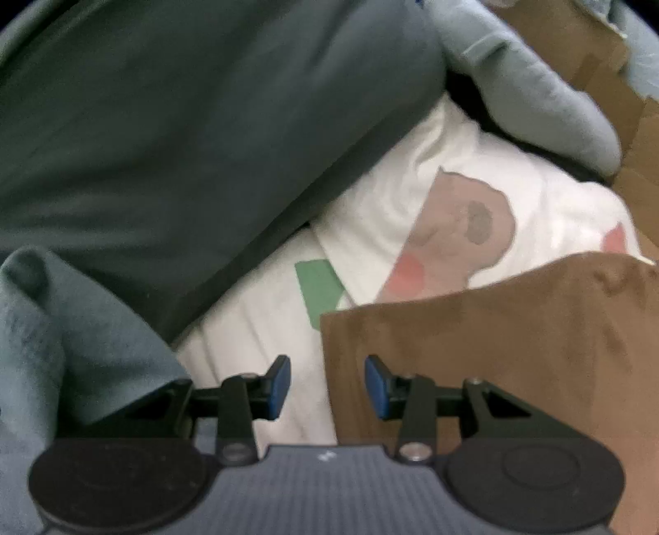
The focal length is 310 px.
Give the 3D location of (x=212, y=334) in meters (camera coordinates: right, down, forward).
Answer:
(-0.076, 0.030, 0.197)

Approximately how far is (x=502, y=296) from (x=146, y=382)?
0.216 meters

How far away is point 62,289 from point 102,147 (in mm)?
69

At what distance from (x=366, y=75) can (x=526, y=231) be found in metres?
0.156

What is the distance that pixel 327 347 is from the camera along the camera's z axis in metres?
0.177

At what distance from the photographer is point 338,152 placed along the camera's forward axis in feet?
0.613

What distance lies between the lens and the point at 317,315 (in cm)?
19.8

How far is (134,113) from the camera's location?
0.349 feet

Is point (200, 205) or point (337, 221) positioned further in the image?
point (337, 221)

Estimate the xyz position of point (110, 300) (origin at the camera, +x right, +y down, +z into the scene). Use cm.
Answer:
(-10.4, 0.5, 12.3)

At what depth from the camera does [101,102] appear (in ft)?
0.300

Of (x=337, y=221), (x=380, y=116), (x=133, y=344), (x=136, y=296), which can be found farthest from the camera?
(x=337, y=221)

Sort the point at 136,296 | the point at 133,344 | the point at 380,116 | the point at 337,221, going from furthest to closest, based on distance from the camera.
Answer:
1. the point at 337,221
2. the point at 380,116
3. the point at 136,296
4. the point at 133,344

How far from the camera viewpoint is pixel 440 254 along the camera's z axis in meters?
0.202

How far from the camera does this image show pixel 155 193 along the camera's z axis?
0.449 ft

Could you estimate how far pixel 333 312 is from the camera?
188mm

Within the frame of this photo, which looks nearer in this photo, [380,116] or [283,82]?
[283,82]

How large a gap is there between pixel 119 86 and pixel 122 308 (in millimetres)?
110

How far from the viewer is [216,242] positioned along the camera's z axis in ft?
0.581

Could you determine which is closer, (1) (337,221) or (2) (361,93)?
(2) (361,93)

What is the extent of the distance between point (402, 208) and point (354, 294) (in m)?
0.072

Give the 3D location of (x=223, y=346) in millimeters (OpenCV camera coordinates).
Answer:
(-66, 37, 191)

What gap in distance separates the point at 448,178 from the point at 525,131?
114 mm
